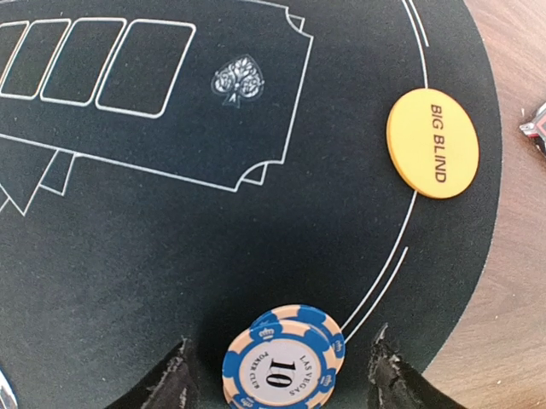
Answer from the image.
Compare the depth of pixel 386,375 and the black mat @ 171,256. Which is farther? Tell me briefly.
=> The black mat @ 171,256 lies farther out.
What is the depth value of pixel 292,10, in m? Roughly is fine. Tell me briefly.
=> Roughly 0.11 m.
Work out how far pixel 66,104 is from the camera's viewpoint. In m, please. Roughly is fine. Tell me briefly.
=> Around 0.10 m.
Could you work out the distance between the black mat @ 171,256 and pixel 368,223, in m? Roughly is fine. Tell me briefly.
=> My estimate is 0.07 m.
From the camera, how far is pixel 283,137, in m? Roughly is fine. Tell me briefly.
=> Approximately 0.11 m.
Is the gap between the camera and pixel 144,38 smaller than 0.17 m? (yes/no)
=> yes
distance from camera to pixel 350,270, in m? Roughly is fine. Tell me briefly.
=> I'd estimate 0.11 m.
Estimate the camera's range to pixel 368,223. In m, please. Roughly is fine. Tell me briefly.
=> Its depth is about 0.11 m.
